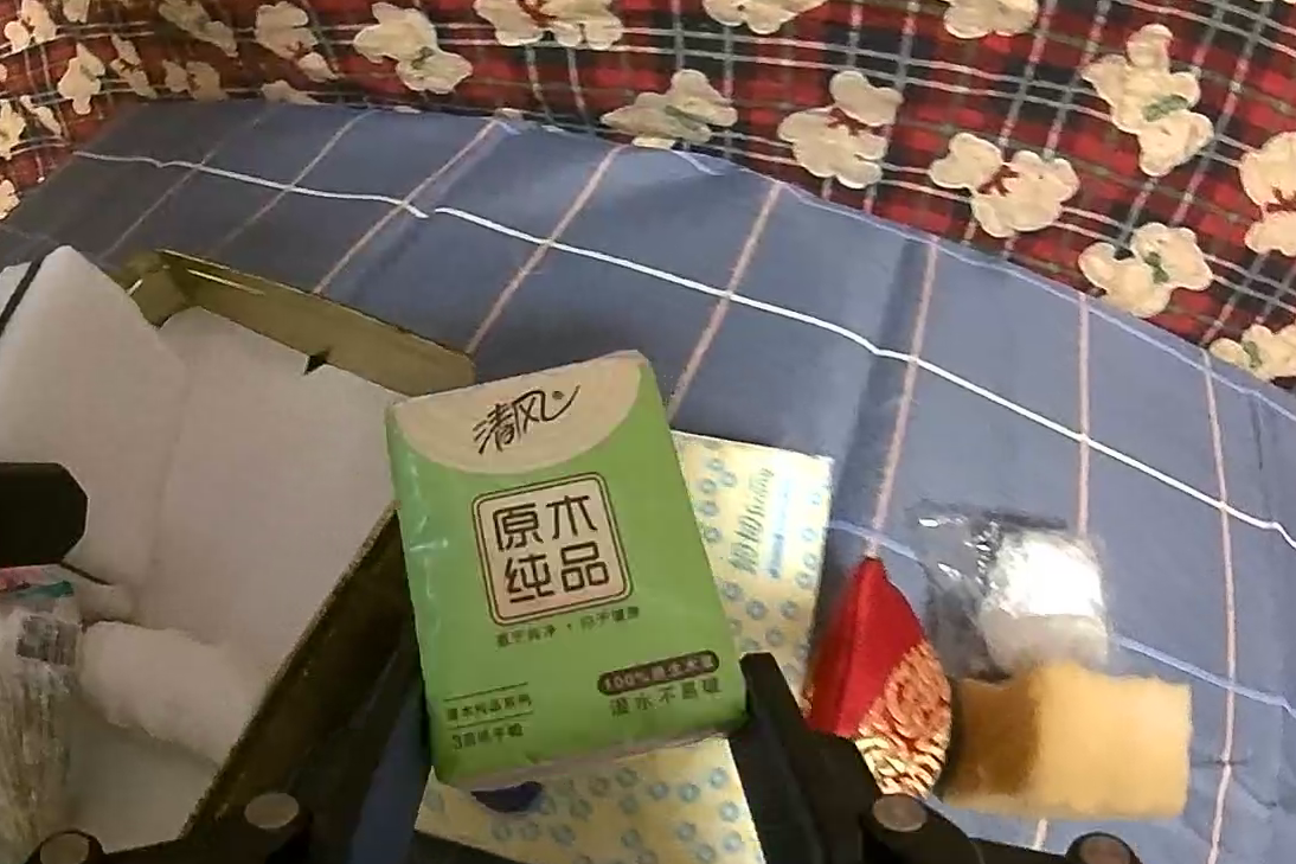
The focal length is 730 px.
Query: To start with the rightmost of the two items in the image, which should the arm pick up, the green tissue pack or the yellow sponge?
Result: the yellow sponge
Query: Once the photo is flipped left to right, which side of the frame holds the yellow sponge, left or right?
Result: left
